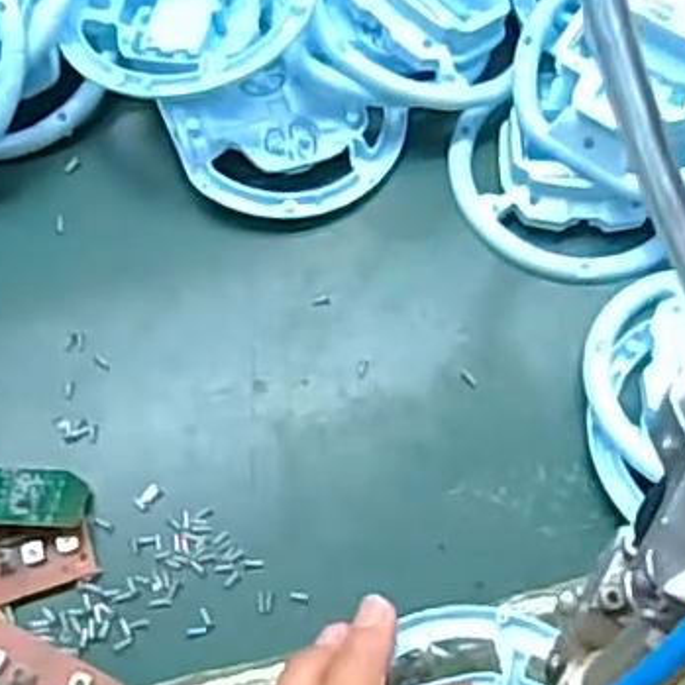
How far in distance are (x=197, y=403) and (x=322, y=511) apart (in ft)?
0.21

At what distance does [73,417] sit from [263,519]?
0.270ft

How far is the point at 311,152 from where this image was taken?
0.46m

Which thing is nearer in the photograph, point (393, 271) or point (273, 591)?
point (273, 591)

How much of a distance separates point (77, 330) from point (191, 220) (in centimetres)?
6.4

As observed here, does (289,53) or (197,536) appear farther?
(289,53)

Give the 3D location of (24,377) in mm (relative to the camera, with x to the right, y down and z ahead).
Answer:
(-120, 13, 420)

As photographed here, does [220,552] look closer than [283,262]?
Yes

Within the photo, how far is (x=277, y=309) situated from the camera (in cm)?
43.3

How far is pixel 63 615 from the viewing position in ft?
1.25

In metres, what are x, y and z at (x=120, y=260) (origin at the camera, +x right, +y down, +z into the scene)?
(-0.088, -0.033, 0.442)

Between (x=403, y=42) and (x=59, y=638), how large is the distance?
0.869ft

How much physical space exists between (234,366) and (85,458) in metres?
0.07

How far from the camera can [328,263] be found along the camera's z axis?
442 mm

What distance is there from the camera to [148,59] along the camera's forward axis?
1.454 ft

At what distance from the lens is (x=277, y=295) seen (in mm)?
436

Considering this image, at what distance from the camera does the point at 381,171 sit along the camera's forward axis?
0.46 metres

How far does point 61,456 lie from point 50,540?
0.03 metres

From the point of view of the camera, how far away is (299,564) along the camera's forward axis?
38.9 cm

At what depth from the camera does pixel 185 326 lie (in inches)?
16.96

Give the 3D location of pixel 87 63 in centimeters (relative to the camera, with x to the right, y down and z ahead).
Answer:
(-10.0, -11.0, 43.8)
